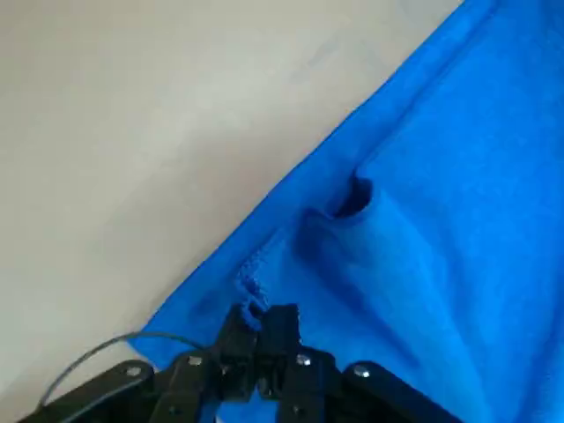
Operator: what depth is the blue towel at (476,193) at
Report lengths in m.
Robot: 0.22
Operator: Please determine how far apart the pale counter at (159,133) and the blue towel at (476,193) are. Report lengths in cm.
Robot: 20
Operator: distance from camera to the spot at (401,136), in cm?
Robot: 21
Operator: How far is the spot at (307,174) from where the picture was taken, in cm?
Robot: 21
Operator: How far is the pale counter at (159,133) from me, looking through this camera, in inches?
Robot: 8
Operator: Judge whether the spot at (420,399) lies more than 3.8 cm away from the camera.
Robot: Yes.
